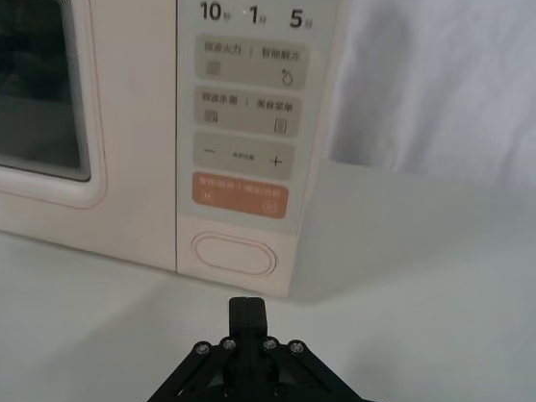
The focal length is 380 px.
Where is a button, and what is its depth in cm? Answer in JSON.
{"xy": [234, 255], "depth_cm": 25.1}
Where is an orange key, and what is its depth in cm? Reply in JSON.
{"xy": [241, 197], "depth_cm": 22.9}
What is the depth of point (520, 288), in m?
0.302
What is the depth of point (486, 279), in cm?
30.9
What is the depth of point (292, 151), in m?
0.208
